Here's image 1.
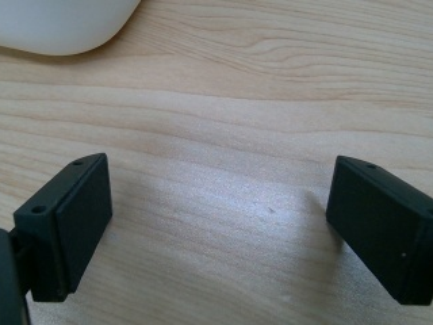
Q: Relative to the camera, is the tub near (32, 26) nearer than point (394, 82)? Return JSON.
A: {"result": true}
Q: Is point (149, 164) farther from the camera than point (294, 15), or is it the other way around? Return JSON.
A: {"result": "point (294, 15)"}
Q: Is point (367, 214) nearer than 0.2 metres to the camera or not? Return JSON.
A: {"result": true}
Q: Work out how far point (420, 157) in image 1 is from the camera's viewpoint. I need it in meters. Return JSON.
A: {"result_m": 0.121}
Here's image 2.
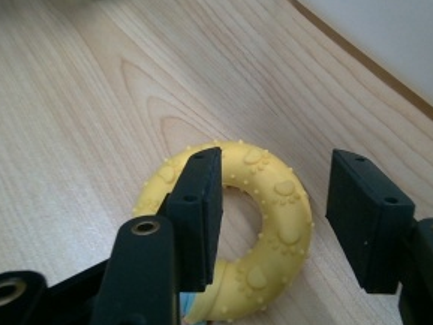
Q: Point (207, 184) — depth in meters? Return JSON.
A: {"result_m": 0.083}
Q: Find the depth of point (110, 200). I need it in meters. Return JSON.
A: {"result_m": 0.150}
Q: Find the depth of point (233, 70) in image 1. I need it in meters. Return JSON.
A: {"result_m": 0.134}
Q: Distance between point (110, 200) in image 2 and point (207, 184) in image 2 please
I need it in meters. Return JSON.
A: {"result_m": 0.081}
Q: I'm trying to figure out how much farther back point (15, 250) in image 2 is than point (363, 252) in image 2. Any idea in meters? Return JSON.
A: {"result_m": 0.071}
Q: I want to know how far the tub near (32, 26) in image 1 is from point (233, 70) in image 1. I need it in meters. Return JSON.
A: {"result_m": 0.083}
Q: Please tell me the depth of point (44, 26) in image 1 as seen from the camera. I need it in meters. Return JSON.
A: {"result_m": 0.106}
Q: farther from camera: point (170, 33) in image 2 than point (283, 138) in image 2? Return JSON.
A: {"result": true}
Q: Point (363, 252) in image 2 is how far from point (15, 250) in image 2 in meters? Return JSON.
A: {"result_m": 0.140}
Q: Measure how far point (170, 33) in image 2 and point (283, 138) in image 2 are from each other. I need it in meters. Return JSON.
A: {"result_m": 0.092}
